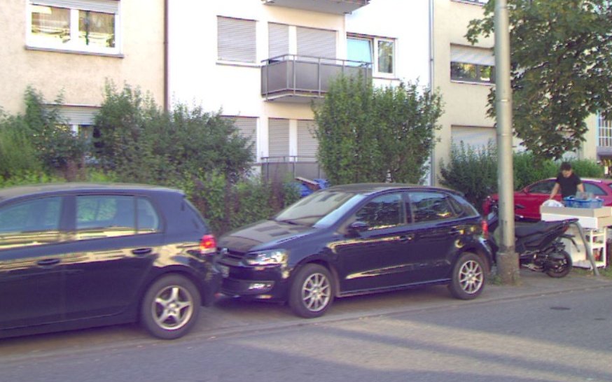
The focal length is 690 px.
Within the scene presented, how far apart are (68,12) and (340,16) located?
28.4 ft

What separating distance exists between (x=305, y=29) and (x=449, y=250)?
528 inches

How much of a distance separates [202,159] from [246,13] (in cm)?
687

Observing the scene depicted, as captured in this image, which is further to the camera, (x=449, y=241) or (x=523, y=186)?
(x=523, y=186)

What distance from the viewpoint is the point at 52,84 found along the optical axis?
54.8ft

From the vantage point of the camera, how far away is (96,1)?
17384 millimetres

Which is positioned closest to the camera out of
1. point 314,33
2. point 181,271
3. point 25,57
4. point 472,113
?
point 181,271

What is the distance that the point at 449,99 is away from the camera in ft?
80.1

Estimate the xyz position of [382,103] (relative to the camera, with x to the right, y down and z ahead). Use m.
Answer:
(1.49, -1.67, 13.70)

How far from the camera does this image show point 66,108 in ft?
55.9

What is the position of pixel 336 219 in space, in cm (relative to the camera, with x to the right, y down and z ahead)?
(35, 32, 829)

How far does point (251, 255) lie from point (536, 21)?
776 centimetres

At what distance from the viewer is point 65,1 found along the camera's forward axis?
16.9 meters

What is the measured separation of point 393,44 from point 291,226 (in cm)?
1608

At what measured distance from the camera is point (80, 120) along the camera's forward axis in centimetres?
1754

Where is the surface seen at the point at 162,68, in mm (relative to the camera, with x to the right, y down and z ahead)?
(-3903, -3188, 18264)

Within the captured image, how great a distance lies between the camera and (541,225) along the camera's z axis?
1125cm

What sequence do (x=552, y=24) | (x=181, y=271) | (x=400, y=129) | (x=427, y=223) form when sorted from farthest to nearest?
(x=400, y=129) > (x=552, y=24) > (x=427, y=223) > (x=181, y=271)

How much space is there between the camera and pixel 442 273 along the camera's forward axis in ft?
30.0

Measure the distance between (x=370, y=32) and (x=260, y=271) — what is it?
1624 cm

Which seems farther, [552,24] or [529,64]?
[529,64]

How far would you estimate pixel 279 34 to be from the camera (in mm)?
20631

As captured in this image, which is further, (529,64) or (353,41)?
(353,41)
